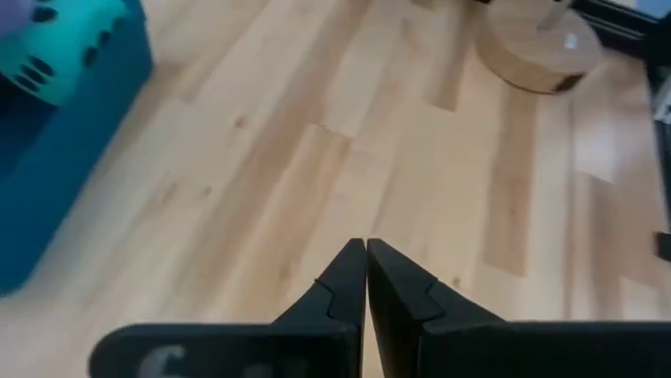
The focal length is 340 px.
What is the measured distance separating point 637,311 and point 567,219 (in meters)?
0.089

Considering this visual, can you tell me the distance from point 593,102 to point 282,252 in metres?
0.399

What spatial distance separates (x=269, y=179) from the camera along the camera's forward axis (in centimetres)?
29.1

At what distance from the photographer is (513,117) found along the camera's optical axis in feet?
1.201

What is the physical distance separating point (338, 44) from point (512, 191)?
240 millimetres

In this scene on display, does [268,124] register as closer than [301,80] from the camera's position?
Yes

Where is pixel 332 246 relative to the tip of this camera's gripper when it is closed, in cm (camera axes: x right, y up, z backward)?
(-1.4, -2.4, -16.2)

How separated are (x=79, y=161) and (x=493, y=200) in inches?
13.46

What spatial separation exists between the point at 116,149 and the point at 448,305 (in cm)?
30.6

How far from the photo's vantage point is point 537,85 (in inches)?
14.95

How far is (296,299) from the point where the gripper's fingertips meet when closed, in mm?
157

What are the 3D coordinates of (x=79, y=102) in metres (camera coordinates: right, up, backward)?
(-0.179, 0.062, -0.233)

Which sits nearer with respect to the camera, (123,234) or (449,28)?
(123,234)

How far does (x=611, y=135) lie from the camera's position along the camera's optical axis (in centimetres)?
37.4

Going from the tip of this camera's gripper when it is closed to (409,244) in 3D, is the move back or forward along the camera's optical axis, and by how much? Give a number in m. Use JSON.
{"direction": "forward", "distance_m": 0.172}

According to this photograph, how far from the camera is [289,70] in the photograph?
35.1cm

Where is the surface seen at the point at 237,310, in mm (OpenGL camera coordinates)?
(-71, -83, -240)

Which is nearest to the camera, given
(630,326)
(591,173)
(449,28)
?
(630,326)

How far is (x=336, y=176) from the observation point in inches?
11.84

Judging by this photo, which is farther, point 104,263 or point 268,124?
point 268,124

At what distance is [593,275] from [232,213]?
12.29 inches

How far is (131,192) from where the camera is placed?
0.268 m

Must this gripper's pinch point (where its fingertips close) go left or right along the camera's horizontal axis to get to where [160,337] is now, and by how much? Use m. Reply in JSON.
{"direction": "left", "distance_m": 0.028}

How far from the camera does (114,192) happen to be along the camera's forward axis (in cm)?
26.6

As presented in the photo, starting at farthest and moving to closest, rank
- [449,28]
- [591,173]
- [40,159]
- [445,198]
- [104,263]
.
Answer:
[449,28] > [591,173] > [445,198] > [104,263] > [40,159]

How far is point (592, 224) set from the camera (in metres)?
0.316

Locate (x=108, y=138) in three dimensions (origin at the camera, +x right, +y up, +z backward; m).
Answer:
(-0.191, 0.045, -0.280)
